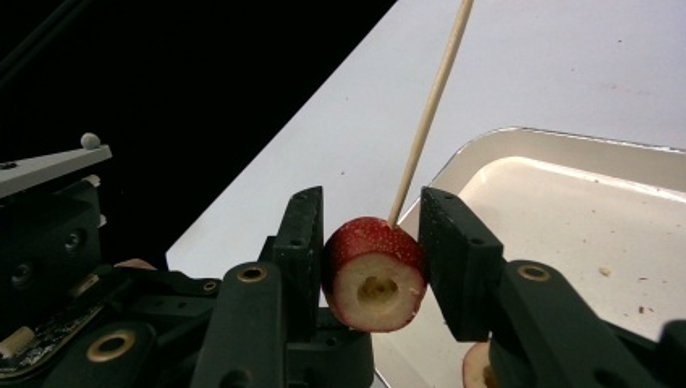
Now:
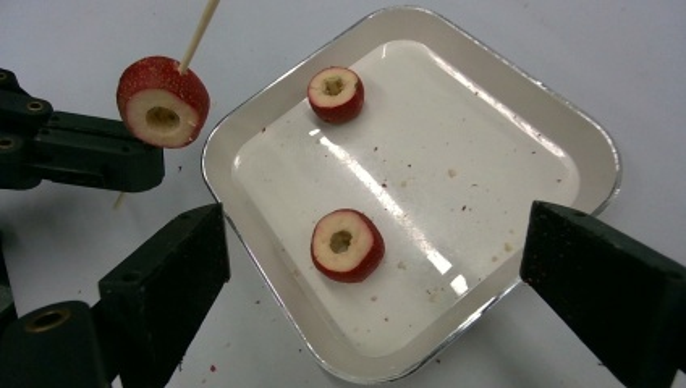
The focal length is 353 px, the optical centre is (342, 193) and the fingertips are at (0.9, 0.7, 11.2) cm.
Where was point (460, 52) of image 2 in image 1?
[560, 150]
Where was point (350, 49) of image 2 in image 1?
[450, 183]
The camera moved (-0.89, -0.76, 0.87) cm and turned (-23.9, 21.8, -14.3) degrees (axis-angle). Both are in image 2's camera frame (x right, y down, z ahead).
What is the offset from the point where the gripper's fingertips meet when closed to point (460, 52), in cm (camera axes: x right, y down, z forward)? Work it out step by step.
Same point in image 1: (560, 150)
Lens distortion: small
Without the rotation = (560, 150) rotated by (23.9, -21.8, 14.3) degrees = (438, 43)
Shift in x = 438 - 460 = -22 px
Pixels from centre = 438 - 342 = 96 px
Depth = (focal length * move right - pixels from centre * move ahead) / shift = (353 * (-0.89) - 96 * 0.87) / (-22) = (-314.17 - 83.52) / (-22) = -397.69 / (-22) = 18.1 cm
Right of the camera = (x - centre x) * depth / focal length = (460 - 342) * 18.1 / 353 = 6.1 cm
Down from the camera = (y - centre y) * depth / focal length = (52 - 193) * 18.1 / 353 = -7.2 cm
From the fingertips = (right, down, depth) - fingertips = (6.1, -7.2, 18.1) - (0.9, 0.7, 11.2) = (5.2, -7.9, 6.9) cm
Would the fingertips close on that exact spot? no
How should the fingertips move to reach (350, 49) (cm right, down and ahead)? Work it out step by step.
Same point in image 1: (450, 183)
Lens distortion: small
Without the rotation = (450, 183) rotated by (23.9, -21.8, 14.3) degrees = (334, 41)
Shift in x = 334 - 350 = -16 px
Pixels from centre = 334 - 342 = -8 px
Depth = (focal length * move right - pixels from centre * move ahead) / shift = (353 * (-0.89) - (-8) * 0.87) / (-16) = (-314.17 - (-6.96)) / (-16) = -307.21 / (-16) = 19.2 cm
Right of the camera = (x - centre x) * depth / focal length = (350 - 342) * 19.2 / 353 = 0.4 cm
Down from the camera = (y - centre y) * depth / focal length = (49 - 193) * 19.2 / 353 = -7.8 cm
From the fingertips = (right, down, depth) - fingertips = (0.4, -7.8, 19.2) - (0.9, 0.7, 11.2) = (-0.5, -8.5, 8.0) cm
Would the fingertips close on that exact spot? no
